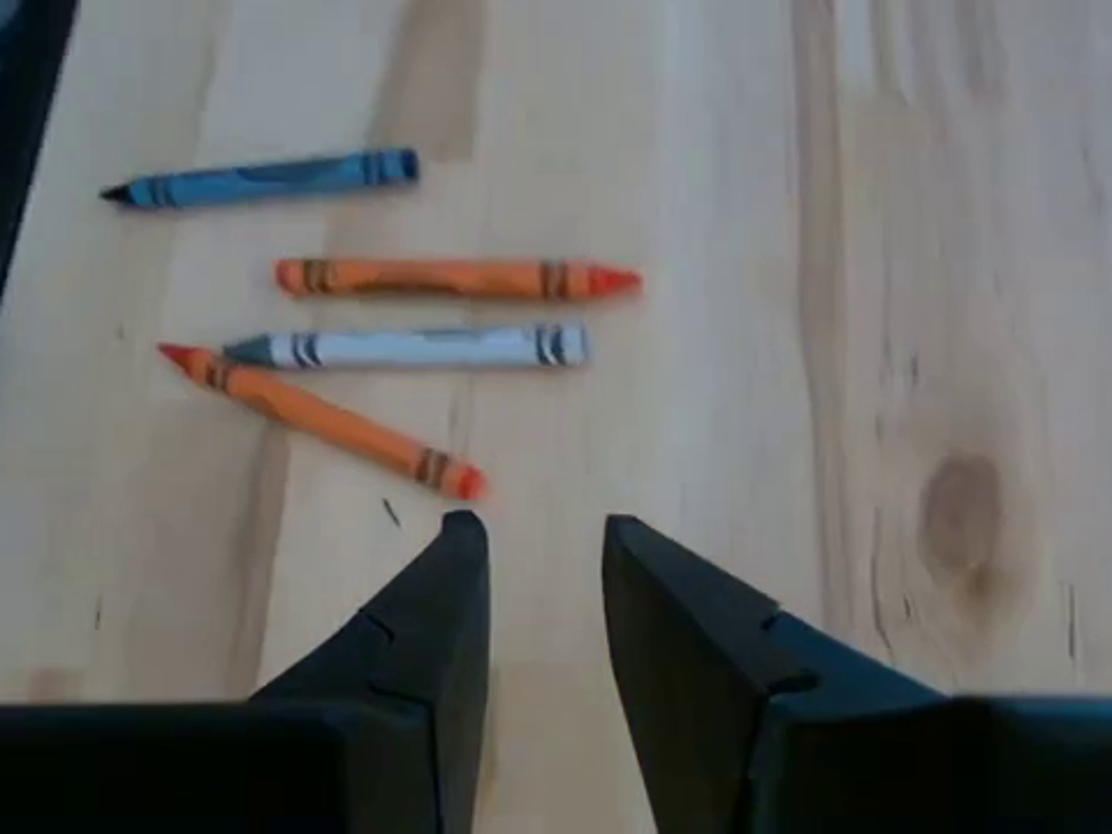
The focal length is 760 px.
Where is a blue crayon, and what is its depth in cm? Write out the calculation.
Pixel: (374, 170)
Opposite edges: (105, 199), (418, 164)
Size in the image = √((418 - 105)² + (199 - 164)²) = 315 px
Real size ≈ 9.0 cm
Depth = focal length · real size / size in the image = 760 · 9.0 / 315 = 21.7 cm
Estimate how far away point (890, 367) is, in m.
0.17
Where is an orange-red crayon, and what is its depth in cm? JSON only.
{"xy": [246, 383], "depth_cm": 19.2}
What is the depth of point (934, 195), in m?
0.18
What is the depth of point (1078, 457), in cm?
16.2
